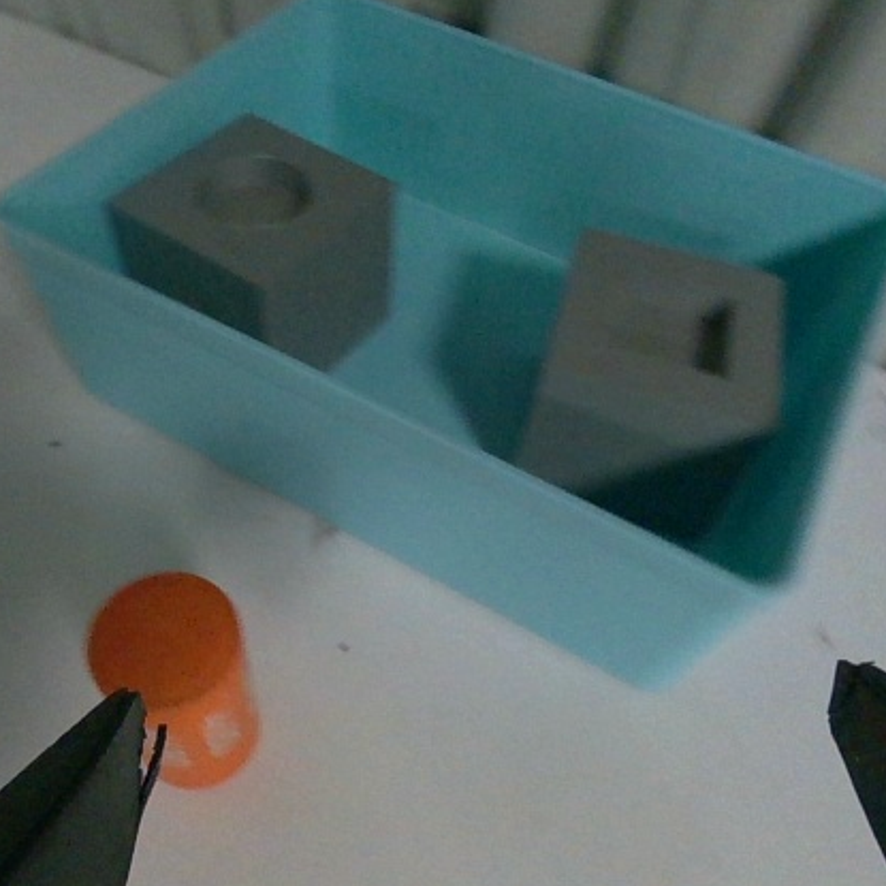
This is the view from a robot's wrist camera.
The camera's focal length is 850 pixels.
What three-part shift, in the hand's frame, reaches the box seen at <511, 152>?
A. right: 0.056 m, up: 0.008 m, forward: 0.402 m
B. left: 0.056 m, up: 0.008 m, forward: 0.402 m
Answer:
A
tool tip to the square-hole cube seen at <261, 229>, distance please
A. 0.088 m
B. 0.196 m
C. 0.131 m
D. 0.293 m
Answer:
D
What direction, left or right, puts the gripper in line with the orange cylinder seen at <165, 639>?
A. left
B. right
Answer:
A
Would the hand remain short of the orange cylinder seen at <165, 639> following a 0.2 m forward move along its axis?
A. No
B. Yes
Answer:
A
